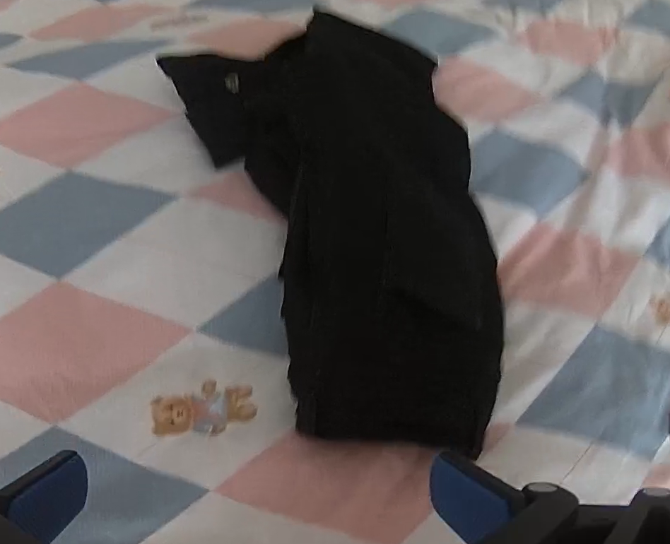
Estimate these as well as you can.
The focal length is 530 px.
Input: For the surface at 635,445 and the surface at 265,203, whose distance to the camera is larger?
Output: The surface at 265,203
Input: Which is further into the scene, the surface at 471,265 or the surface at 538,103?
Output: The surface at 538,103
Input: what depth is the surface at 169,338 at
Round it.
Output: 37 centimeters
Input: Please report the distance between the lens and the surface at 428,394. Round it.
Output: 34 centimeters
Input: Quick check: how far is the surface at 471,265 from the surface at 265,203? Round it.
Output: 18 centimeters
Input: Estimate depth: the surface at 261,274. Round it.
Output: 41 centimeters
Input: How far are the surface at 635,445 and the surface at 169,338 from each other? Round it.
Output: 37 centimeters
